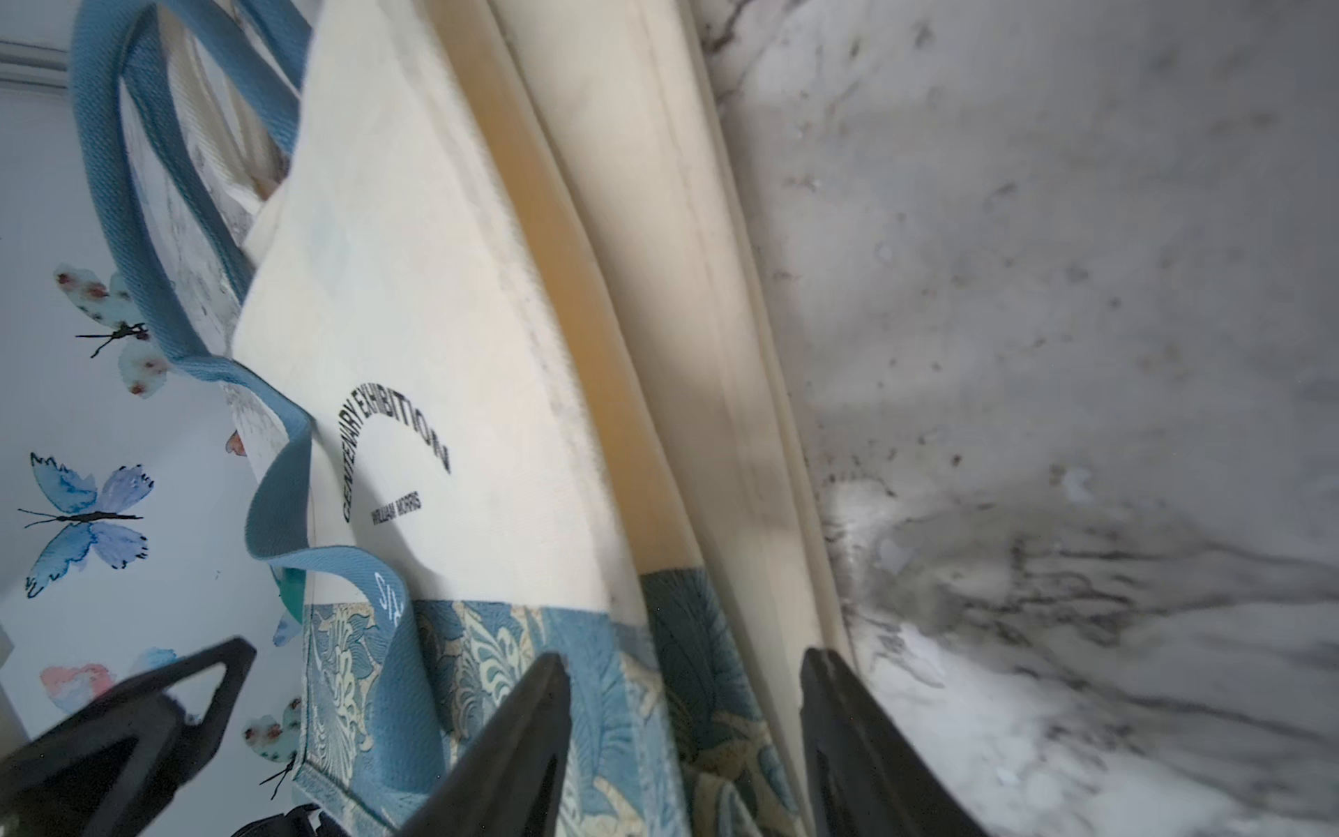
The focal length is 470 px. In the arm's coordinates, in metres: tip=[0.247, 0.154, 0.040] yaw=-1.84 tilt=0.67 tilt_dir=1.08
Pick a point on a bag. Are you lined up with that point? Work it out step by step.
Bag: at (471, 455)
Spot straight below the gripper: (676, 683)
Offset right in the picture: about -0.074 m
Offset up in the picture: about 0.027 m
Picture right, in the arm's axes = (cos(yaw), sin(yaw)) = (cos(-1.84), sin(-1.84)) = (-0.266, -0.964)
Picture up, in the arm's axes = (-sin(yaw), cos(yaw)) = (0.964, -0.266)
Move = offset right * picture right + offset up * picture up = -0.074 * (-0.266, -0.964) + 0.027 * (0.964, -0.266) = (0.046, 0.064) m
Target = tip + move = (0.247, 0.154) + (0.046, 0.064) = (0.293, 0.218) m
Length of the move = sqrt(0.046^2 + 0.064^2) = 0.079 m
Lined up (within 0.02 m)? 0.079 >= 0.02, so no
